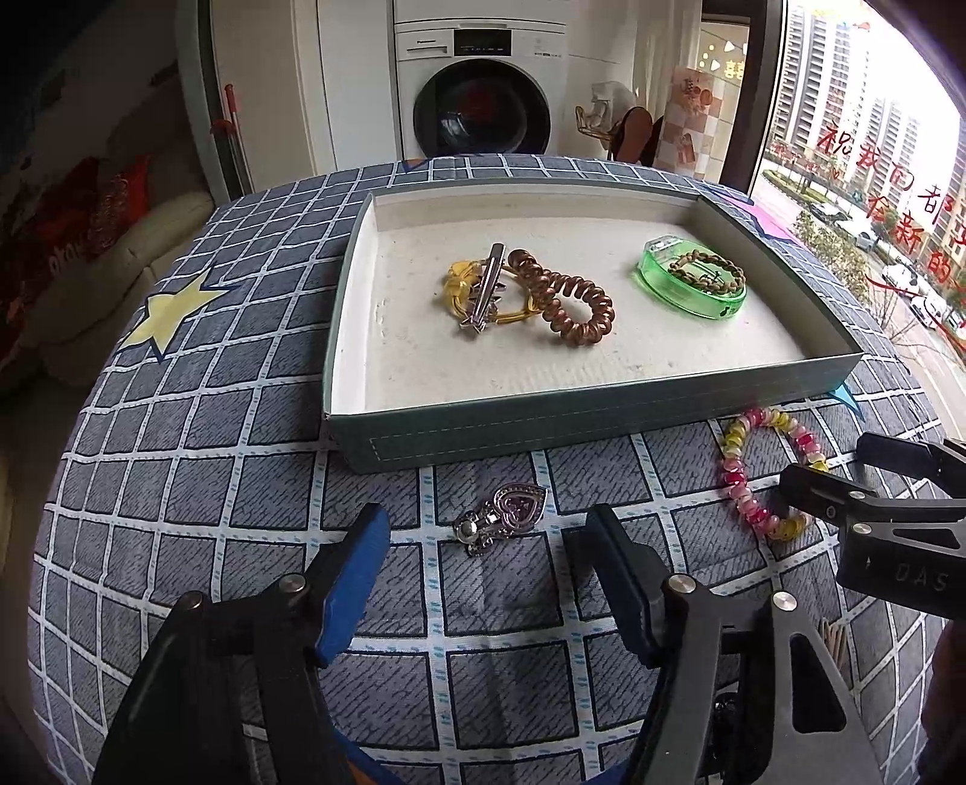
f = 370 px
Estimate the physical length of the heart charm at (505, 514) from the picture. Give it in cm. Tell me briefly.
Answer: It's 3.5 centimetres long.
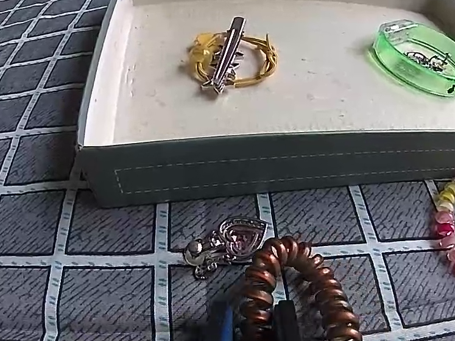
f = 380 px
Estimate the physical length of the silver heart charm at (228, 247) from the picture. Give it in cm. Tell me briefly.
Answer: It's 3.3 centimetres long.
